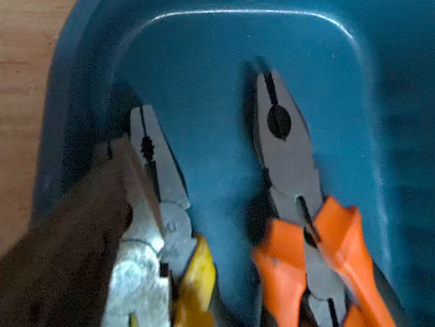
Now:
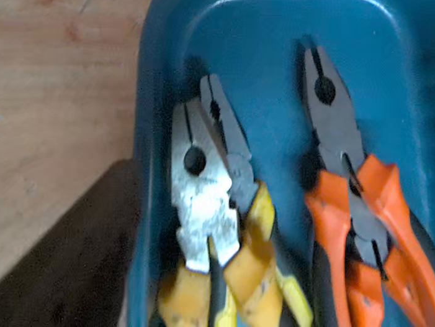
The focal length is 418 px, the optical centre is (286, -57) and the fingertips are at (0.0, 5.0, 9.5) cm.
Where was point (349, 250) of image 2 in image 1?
[303, 313]
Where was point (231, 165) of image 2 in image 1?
[164, 218]
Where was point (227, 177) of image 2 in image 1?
[158, 234]
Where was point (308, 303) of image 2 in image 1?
out of view
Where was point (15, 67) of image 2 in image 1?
out of view
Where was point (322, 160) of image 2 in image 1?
[274, 206]
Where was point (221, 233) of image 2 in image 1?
[148, 309]
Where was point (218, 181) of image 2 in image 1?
[146, 241]
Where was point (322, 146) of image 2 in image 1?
[275, 189]
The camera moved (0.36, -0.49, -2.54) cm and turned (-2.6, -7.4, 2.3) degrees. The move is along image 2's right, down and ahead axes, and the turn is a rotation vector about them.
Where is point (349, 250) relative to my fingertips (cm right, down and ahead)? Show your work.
Same point in image 1: (303, 313)
Lens distortion: small
Without the rotation = (303, 313) rotated by (2.6, 7.4, -2.3) degrees = (370, 284)
Shift in y = 284 - 250 = 34 px
Pixels from centre = 284 - (-57) = 341 px
Depth = (focal length * move down - pixels from centre * move ahead) / shift = (418 * (-0.49) - 341 * (-2.54)) / 34 = (-204.82 - (-866.14)) / 34 = 661.32 / 34 = 19.5 cm
Right of the camera ≈ 2.9 cm
Down from the camera ≈ 13.5 cm
Offset = (right, down, depth) - fingertips = (2.9, 13.5, 19.5) - (0.0, 5.0, 9.5) = (2.9, 8.5, 10.0) cm
Is that point where the fingertips would close? no
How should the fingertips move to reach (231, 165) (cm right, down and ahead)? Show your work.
Same point in image 1: (164, 218)
Lens distortion: small
Without the rotation = (164, 218) rotated by (2.6, 7.4, -2.3) degrees = (233, 188)
Shift in y = 188 - 165 = 23 px
Pixels from centre = 188 - (-57) = 245 px
Depth = (focal length * move down - pixels from centre * move ahead) / shift = (418 * (-0.49) - 245 * (-2.54)) / 23 = (-204.82 - (-622.3)) / 23 = 417.48 / 23 = 18.2 cm
Right of the camera ≈ -2.4 cm
Down from the camera ≈ 9.0 cm
Offset = (right, down, depth) - fingertips = (-2.4, 9.0, 18.2) - (0.0, 5.0, 9.5) = (-2.4, 4.0, 8.7) cm
Is that point where the fingertips would close? no
